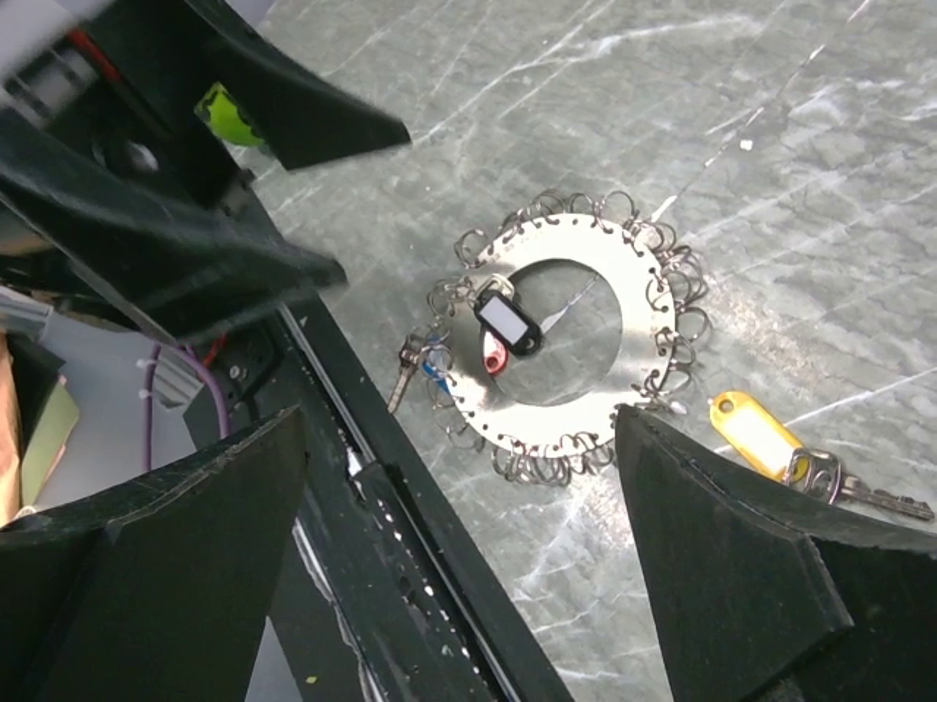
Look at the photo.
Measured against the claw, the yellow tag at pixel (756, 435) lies right.
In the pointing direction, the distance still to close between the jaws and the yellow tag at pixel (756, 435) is 57mm.
